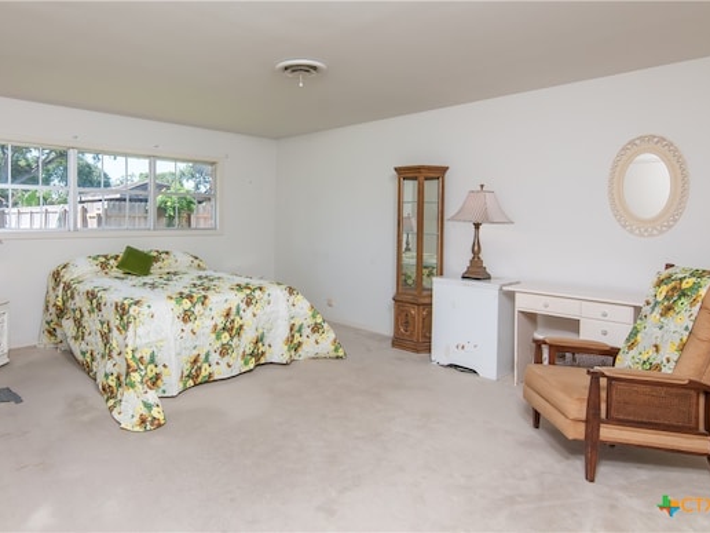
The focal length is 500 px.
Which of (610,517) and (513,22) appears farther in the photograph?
(513,22)

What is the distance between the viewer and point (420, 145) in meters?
5.10

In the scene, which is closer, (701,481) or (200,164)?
(701,481)

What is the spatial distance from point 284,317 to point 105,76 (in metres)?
2.35

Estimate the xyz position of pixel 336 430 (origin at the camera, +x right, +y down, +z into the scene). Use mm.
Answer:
(-113, 971, 2983)

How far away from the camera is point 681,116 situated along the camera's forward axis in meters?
3.54

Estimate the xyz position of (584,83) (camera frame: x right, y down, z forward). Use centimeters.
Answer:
(176, -141, 398)

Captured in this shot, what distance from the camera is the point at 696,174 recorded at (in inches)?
137

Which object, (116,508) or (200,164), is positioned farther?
(200,164)

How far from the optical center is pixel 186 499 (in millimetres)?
2202

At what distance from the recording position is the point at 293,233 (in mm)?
6580

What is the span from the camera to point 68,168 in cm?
489

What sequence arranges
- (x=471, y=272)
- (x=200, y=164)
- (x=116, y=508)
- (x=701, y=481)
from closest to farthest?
1. (x=116, y=508)
2. (x=701, y=481)
3. (x=471, y=272)
4. (x=200, y=164)

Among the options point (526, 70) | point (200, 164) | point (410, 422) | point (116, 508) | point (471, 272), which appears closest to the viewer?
point (116, 508)

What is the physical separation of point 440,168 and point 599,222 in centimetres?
146

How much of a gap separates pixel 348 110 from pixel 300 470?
3.54m

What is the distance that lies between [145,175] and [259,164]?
1.53 metres

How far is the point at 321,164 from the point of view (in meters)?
6.13

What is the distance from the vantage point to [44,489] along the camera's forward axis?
2223 millimetres

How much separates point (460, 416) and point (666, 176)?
220 cm

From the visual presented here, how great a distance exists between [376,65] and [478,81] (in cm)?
94

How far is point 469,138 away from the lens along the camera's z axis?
472 centimetres

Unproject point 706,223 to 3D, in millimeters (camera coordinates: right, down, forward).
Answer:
(2319, -282, 3458)
